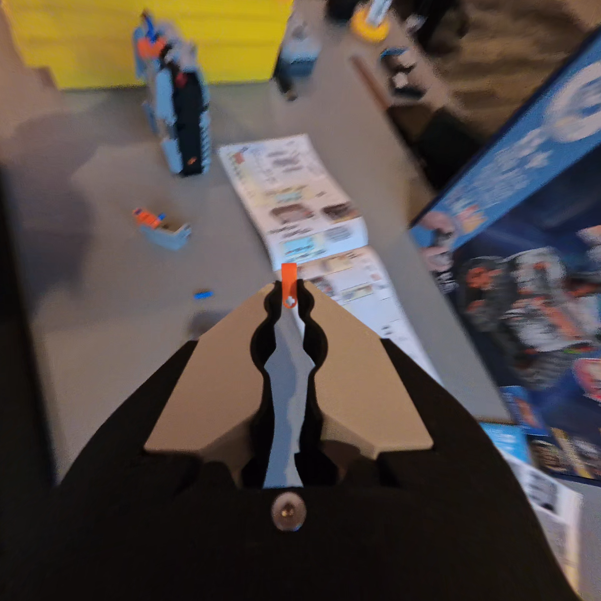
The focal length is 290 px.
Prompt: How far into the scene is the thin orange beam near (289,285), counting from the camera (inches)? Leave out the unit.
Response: 5.8

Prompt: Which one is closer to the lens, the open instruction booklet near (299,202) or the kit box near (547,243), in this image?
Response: kit box

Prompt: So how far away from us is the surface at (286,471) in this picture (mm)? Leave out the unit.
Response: 248

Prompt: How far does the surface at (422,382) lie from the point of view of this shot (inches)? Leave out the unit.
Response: 3.2

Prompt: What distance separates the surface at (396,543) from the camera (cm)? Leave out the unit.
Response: 4.5

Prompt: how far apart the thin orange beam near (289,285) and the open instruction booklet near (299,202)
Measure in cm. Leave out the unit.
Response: 23.2

